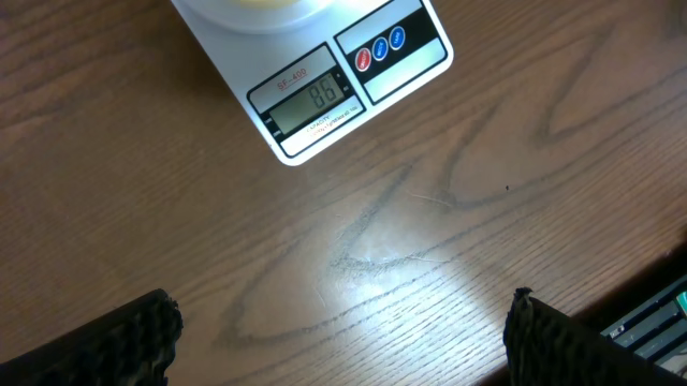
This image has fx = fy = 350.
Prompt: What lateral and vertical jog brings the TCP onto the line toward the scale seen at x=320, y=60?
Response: Move 0.7 inches to the left and 1.9 inches up to align with the scale.

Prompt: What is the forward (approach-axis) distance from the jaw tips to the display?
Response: Something like 7.2 inches.

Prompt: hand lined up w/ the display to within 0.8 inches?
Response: No.

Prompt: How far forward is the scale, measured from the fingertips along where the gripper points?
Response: 7.4 inches.

